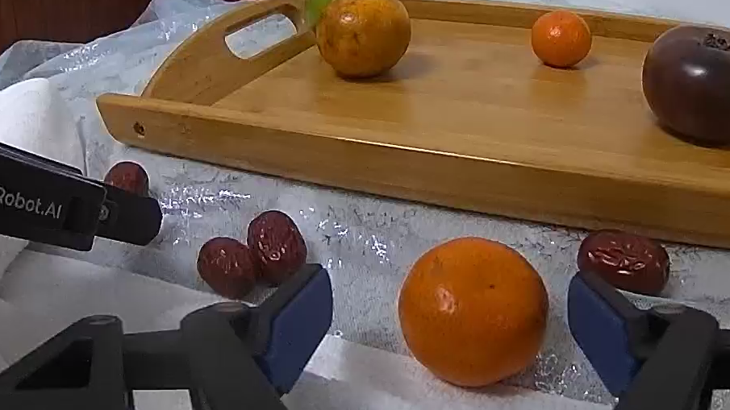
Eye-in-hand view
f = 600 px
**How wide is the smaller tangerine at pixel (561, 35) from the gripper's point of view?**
The real width of the smaller tangerine at pixel (561, 35) is roughly 0.037 metres.

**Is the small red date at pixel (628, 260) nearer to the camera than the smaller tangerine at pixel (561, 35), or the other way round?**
Measured from the camera, the closer of the smaller tangerine at pixel (561, 35) and the small red date at pixel (628, 260) is the small red date.

